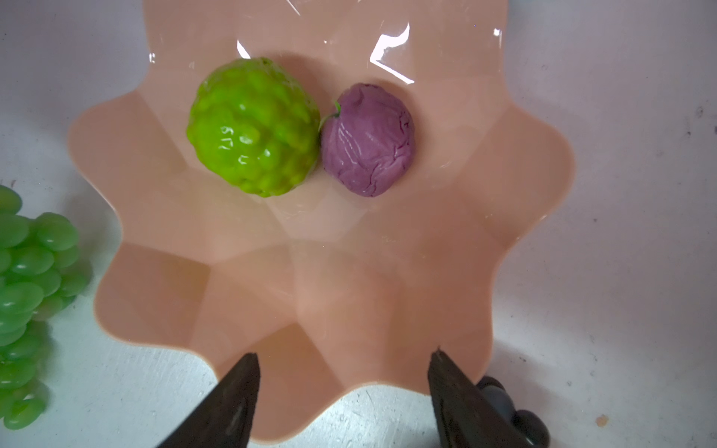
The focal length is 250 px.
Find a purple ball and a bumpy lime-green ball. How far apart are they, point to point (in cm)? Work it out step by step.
Purple ball: pixel (367, 137), depth ≈ 12.9 cm
Bumpy lime-green ball: pixel (252, 129), depth ≈ 12.2 cm
Difference across the image ≈ 5.6 cm
Depth difference = 12.9 − 12.2 = 0.7 cm
Straight-line distance = √(difference across the image² + depth difference²) = √(5.6² + 0.7²) = 5.6 cm
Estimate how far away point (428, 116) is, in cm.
16.0
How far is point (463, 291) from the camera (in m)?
0.13
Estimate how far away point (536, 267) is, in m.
0.17
